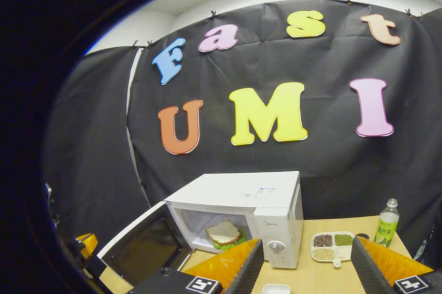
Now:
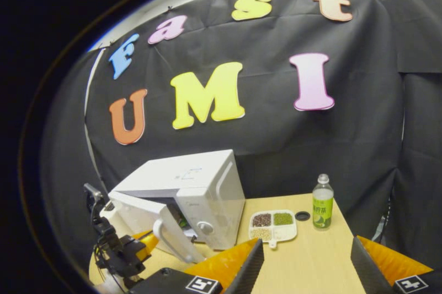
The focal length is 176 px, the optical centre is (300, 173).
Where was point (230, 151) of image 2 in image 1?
[297, 173]
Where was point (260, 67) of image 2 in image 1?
[321, 90]
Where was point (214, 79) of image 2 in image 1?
[276, 98]
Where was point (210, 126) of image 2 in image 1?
[271, 145]
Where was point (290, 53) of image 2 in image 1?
[349, 77]
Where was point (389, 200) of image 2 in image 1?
[434, 222]
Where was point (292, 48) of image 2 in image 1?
[350, 72]
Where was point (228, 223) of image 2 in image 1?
[296, 243]
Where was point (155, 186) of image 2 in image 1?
[223, 202]
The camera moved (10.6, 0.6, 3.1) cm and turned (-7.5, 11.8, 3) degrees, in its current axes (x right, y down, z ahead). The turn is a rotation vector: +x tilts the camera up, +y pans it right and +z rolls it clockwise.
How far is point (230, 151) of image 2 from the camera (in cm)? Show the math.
Same point in image 1: (297, 173)
Lens distortion: too large to triangulate
Estimated depth: about 58.7 cm
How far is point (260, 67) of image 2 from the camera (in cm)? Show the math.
Same point in image 1: (321, 90)
Lens distortion: too large to triangulate
Estimated depth: about 61.1 cm
